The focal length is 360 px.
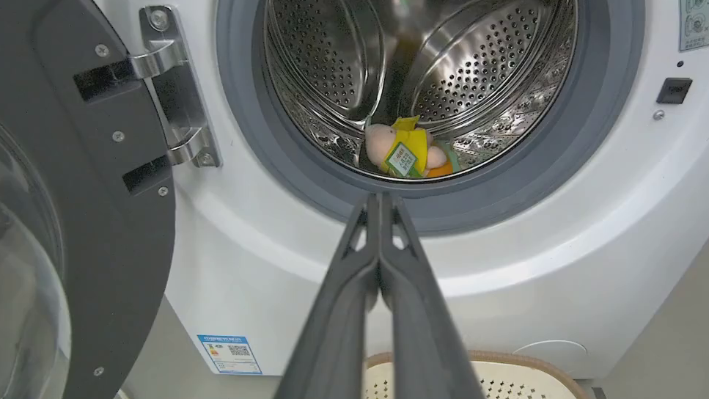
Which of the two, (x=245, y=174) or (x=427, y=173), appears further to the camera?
(x=427, y=173)

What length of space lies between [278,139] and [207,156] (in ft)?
0.227

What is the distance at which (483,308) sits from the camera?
0.426 meters

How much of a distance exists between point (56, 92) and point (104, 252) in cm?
11.8

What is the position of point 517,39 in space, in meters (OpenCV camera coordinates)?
(0.273, -0.270, 0.593)

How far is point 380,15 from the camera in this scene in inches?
23.59

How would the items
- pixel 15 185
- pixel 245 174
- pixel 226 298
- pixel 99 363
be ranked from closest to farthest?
1. pixel 15 185
2. pixel 99 363
3. pixel 245 174
4. pixel 226 298

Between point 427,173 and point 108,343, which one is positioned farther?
point 427,173

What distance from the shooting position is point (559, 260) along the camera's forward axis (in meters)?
0.380

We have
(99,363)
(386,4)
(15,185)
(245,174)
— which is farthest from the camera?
(386,4)

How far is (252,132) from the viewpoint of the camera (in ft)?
1.150

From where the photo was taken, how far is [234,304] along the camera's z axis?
1.530 feet

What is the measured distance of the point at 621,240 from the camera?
0.350 m

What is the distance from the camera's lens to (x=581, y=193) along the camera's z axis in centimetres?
34.7

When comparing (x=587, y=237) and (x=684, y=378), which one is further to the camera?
(x=684, y=378)

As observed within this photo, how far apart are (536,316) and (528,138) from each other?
0.726 ft

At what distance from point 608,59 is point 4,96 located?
0.415m

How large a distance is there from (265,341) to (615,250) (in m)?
0.448

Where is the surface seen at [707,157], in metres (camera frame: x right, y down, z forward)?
(0.313, -0.038, 0.289)

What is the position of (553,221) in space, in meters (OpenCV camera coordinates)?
(0.211, 0.024, 0.368)

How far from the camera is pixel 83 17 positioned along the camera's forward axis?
9.52 inches

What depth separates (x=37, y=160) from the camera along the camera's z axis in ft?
0.810

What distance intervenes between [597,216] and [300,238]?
0.323 m
